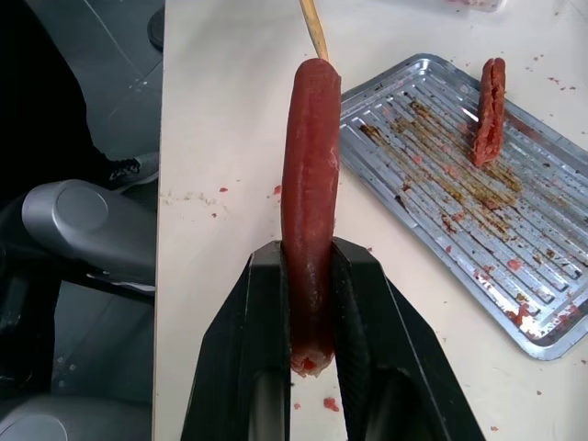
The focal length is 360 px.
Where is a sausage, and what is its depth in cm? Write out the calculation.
Pixel: (310, 160)
Edge pixels: (303, 375), (314, 59)
Size in the image = sqrt((314 - 303)**2 + (375 - 59)**2) = 316 px
Physical size ~ 8.6 cm
Distance from the camera = focal length * physical size / size in the image = 360 * 8.6 / 316 = 9.8 cm
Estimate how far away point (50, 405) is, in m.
0.307
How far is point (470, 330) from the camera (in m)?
0.211
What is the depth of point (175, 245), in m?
0.249
